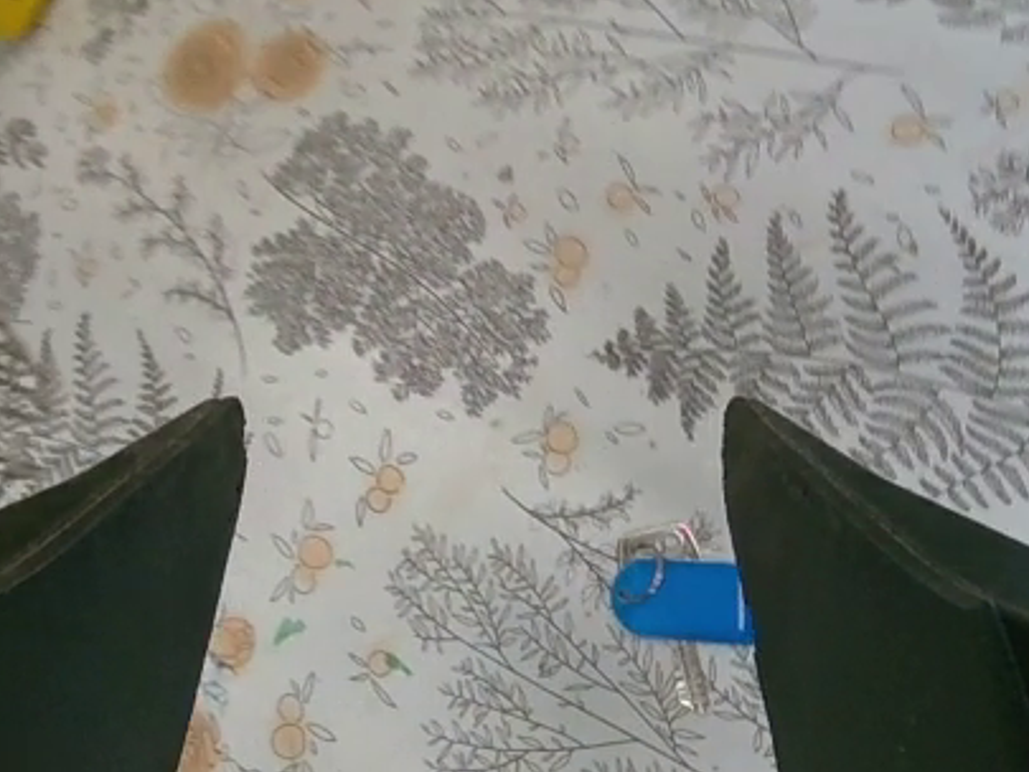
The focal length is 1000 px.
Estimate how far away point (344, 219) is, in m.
0.36
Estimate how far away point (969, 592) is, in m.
0.08
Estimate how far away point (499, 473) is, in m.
0.32
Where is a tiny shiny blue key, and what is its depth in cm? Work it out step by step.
Position in the image: (666, 600)
Edge pixels: (682, 642), (688, 561)
Apparent size = sqrt((688 - 682)^2 + (642 - 561)^2) = 81 px
Real size ≈ 2.2 cm
Depth = focal length * real size / apparent size = 1000 * 2.2 / 81 = 27.2 cm
